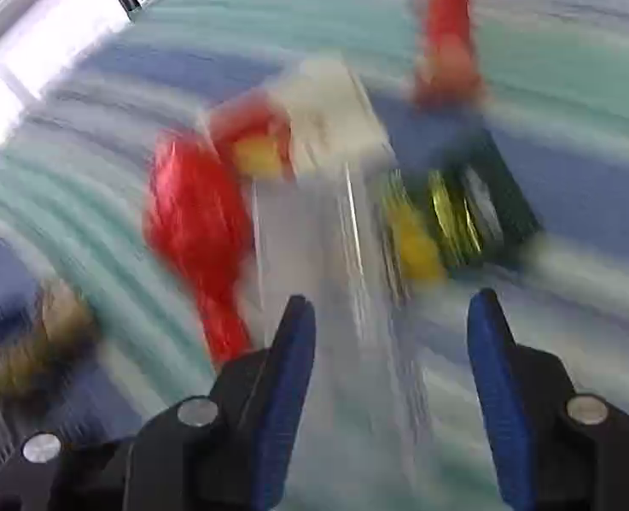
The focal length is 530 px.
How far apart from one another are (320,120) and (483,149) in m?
0.083

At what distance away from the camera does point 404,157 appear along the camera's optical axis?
9.18 inches

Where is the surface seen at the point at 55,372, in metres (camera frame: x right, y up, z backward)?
(-0.132, -0.062, -0.240)

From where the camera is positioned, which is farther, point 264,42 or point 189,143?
point 264,42

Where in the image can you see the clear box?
[363, 307]

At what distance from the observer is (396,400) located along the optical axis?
161 mm

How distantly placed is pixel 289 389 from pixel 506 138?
0.549ft

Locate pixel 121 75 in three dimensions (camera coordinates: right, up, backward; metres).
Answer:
(-0.156, 0.136, -0.379)

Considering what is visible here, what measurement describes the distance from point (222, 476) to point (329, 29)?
292 millimetres

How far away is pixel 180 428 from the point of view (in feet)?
0.258

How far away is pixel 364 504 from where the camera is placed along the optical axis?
165 millimetres

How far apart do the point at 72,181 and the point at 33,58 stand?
86.69 inches

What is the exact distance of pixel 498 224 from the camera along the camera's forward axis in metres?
0.181

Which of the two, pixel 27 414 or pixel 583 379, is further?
pixel 27 414

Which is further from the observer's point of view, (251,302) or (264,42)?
(264,42)

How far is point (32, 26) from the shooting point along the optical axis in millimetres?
2243

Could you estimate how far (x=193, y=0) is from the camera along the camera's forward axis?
406 mm

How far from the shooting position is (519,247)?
0.190 metres
